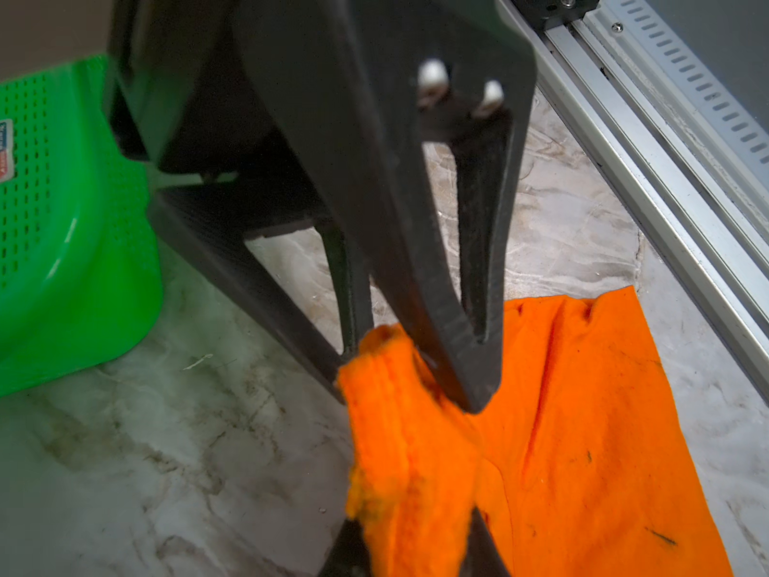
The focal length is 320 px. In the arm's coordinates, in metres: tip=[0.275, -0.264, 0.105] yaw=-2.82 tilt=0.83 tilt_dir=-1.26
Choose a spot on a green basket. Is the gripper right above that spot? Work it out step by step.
Green basket: at (39, 251)
Going straight down, the gripper lands at: (420, 480)
Offset right in the picture: about -0.140 m
Offset up in the picture: about 0.071 m
Picture right, in the arm's axes = (cos(yaw), sin(yaw)) = (cos(-2.82), sin(-2.82)) = (-0.949, -0.316)
Picture up, in the arm's axes = (-sin(yaw), cos(yaw)) = (0.316, -0.949)
Move = offset right * picture right + offset up * picture up = -0.140 * (-0.949, -0.316) + 0.071 * (0.316, -0.949) = (0.155, -0.023) m
New position = tip + move = (0.275, -0.264) + (0.155, -0.023) = (0.430, -0.287) m
Length of the move = sqrt(0.155^2 + (-0.023)^2) = 0.157 m
Lined up (within 0.02 m)? 0.157 >= 0.02, so no
